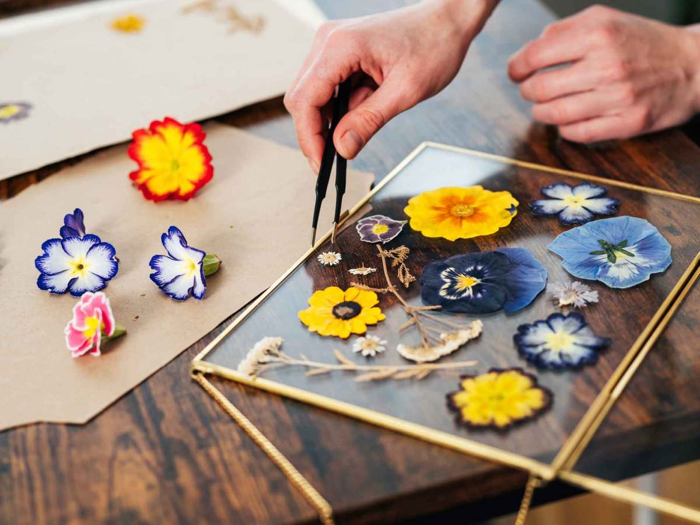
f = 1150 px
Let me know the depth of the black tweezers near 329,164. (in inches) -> 20.7 in
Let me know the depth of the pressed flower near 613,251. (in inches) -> 18.6 in
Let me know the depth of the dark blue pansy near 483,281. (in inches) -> 18.1 in
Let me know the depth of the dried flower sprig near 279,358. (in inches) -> 17.1 in
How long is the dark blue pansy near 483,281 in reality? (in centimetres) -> 5.0 cm
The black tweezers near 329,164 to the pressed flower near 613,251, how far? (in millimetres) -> 135 mm
